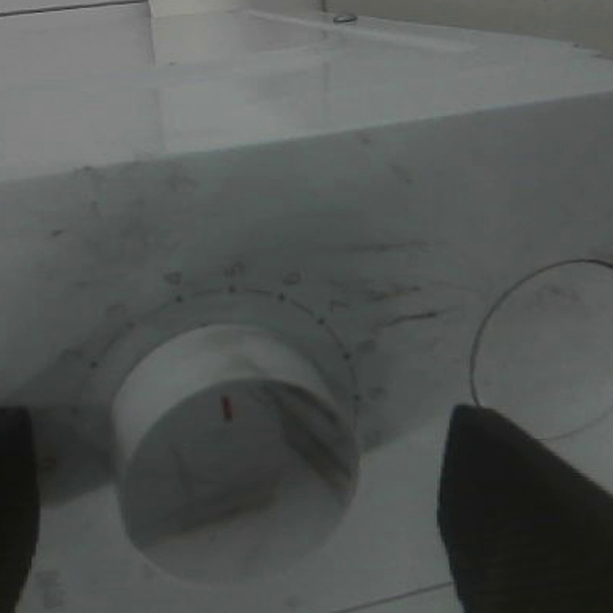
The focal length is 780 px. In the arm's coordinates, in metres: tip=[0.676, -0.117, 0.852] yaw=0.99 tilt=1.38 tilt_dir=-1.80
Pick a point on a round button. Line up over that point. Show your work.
Round button: at (560, 346)
Where the gripper would land: (233, 465)
Offset right in the image: about -0.013 m (measured parallel to the ground, though from here the point appears right of the landing spot)
Offset up in the image: about 0.001 m
Image right, in the arm's axes = (cos(yaw), sin(yaw)) = (cos(0.99), sin(0.99)) = (0.549, 0.836)
Image up, in the arm's axes = (-sin(yaw), cos(yaw)) = (-0.836, 0.549)
Move = offset right * image right + offset up * image up = -0.013 * (0.549, 0.836) + 0.001 * (-0.836, 0.549) = (-0.008, -0.010) m
Target = tip + move = (0.676, -0.117) + (-0.008, -0.010) = (0.668, -0.127) m
Distance to move = sqrt((-0.008)^2 + (-0.010)^2) = 0.013 m
Lined up to begin with (within 0.02 m)? 0.013 < 0.02, so yes
